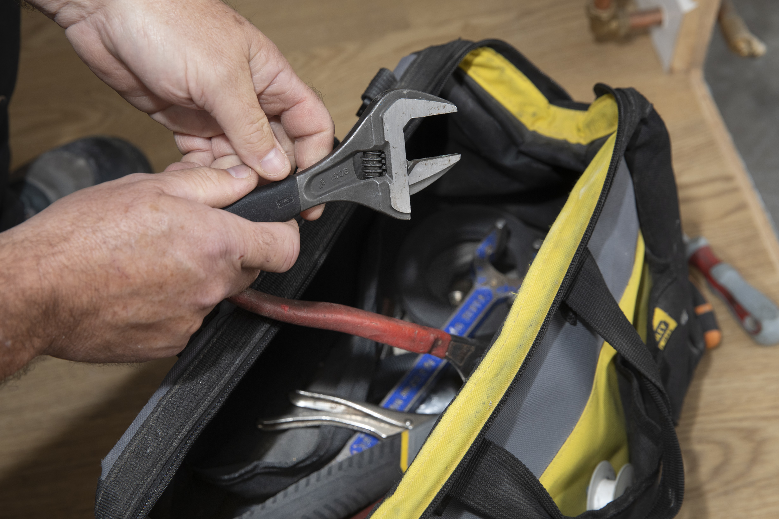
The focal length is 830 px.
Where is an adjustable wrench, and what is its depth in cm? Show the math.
Location: (360, 166)
Opposite edges: (245, 218), (455, 110)
Apparent span = √((455 − 245)² + (218 − 110)²) = 236 px
Actual span ≈ 12.5 cm
Depth = focal length × actual span ÷ apparent span = 830 × 12.5 ÷ 236 = 44.0 cm
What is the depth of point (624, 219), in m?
0.516
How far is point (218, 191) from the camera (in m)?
0.428
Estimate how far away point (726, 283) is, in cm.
65.5
